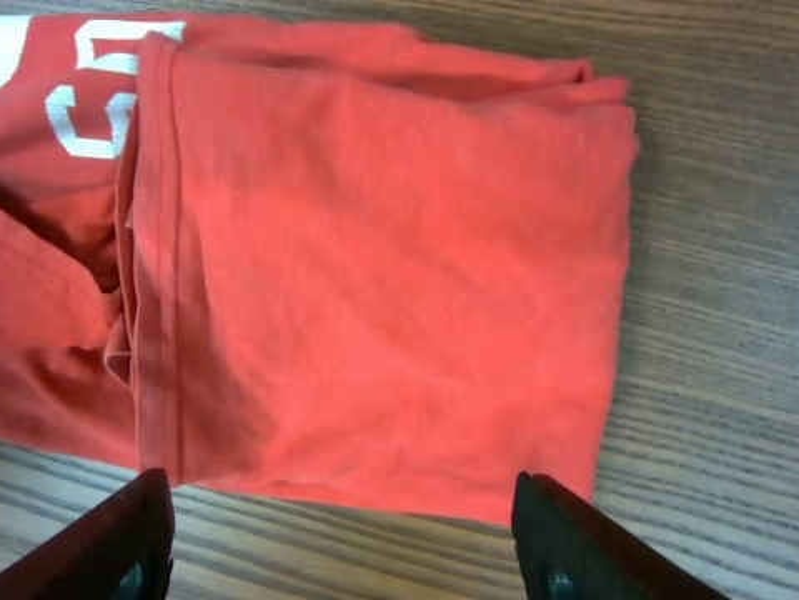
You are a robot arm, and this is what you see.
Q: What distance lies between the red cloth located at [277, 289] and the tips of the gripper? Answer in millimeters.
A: 107 millimeters
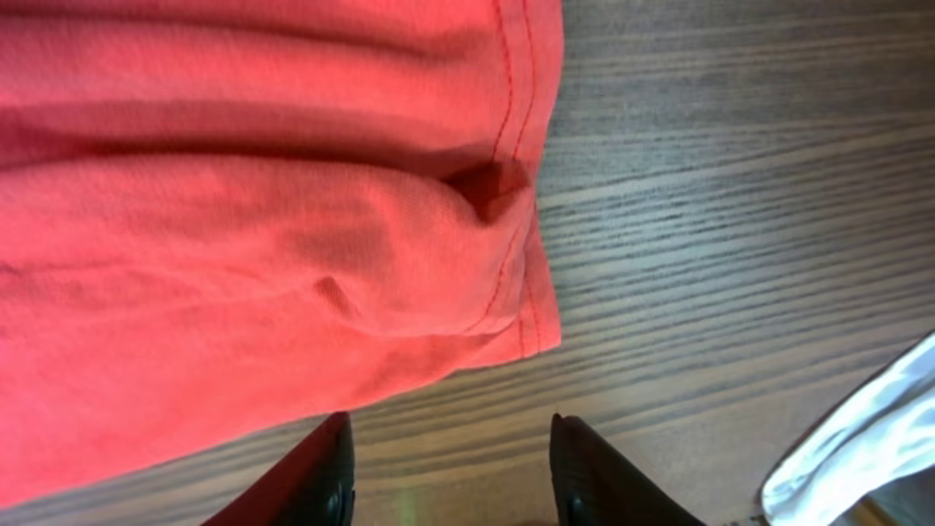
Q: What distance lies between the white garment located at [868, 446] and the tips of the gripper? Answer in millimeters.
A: 308 millimeters
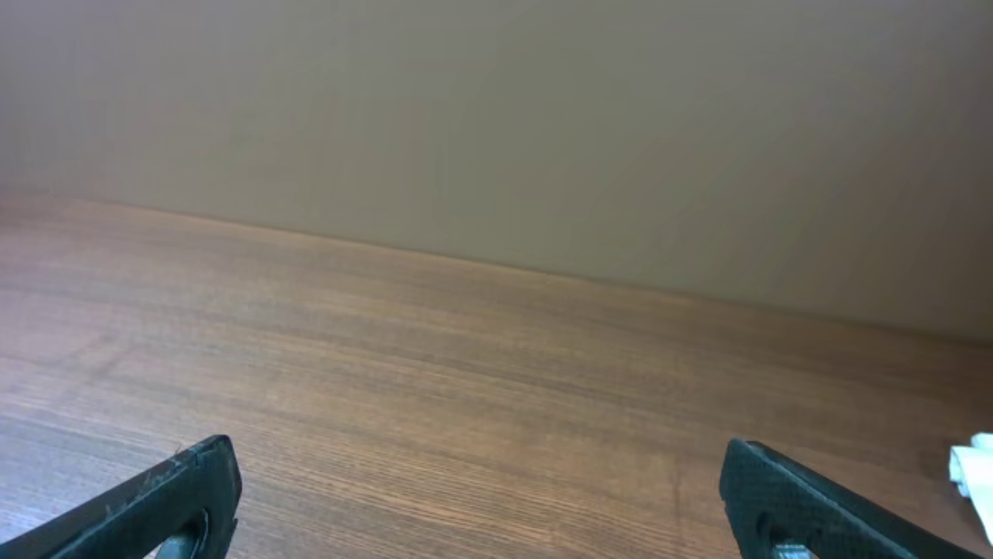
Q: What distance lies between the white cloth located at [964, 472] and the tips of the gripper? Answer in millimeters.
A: 435 millimeters
